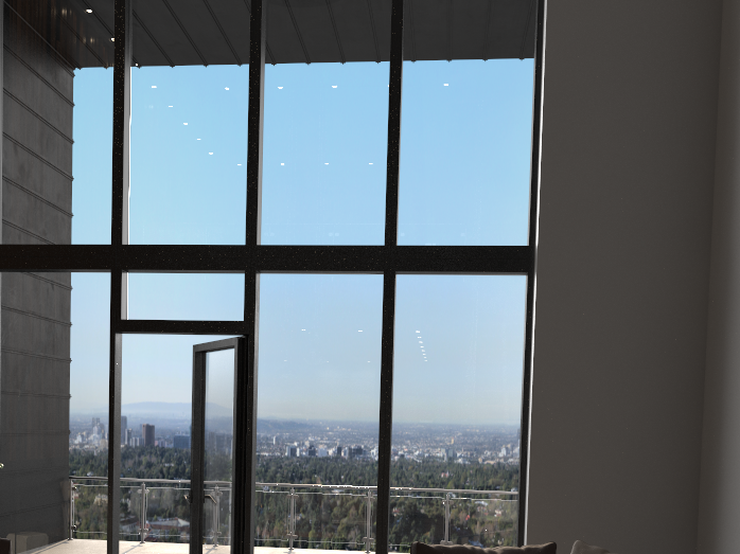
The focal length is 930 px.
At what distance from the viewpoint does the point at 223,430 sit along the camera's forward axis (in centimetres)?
605

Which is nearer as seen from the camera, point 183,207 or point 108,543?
point 108,543

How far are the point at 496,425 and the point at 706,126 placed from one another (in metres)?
2.03

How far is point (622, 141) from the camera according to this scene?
5.59m

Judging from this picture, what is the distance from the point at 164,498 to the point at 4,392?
4735 mm

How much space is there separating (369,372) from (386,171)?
123 centimetres

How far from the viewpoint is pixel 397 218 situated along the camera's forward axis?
579cm

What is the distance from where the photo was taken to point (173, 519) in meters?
10.3

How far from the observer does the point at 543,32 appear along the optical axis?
19.3ft

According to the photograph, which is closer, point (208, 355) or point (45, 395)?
point (45, 395)

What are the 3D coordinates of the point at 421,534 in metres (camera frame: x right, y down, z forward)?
(0.33, 1.57, 5.58)

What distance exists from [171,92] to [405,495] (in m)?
2.92

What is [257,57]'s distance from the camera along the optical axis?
6.02 metres

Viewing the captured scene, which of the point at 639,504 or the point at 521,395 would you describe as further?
the point at 521,395

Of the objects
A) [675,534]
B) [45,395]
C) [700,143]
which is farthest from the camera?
[45,395]

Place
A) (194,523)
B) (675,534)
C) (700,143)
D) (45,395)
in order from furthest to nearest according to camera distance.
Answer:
(194,523) > (45,395) > (700,143) > (675,534)

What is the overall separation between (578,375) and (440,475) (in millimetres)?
1021

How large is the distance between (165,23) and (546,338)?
10.1ft

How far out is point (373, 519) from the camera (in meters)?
5.61

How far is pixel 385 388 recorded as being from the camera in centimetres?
564

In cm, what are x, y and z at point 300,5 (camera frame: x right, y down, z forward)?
(-43, -163, 616)

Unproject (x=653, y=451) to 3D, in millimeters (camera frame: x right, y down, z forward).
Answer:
(1624, 991, 5289)

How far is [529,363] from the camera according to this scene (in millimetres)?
5587
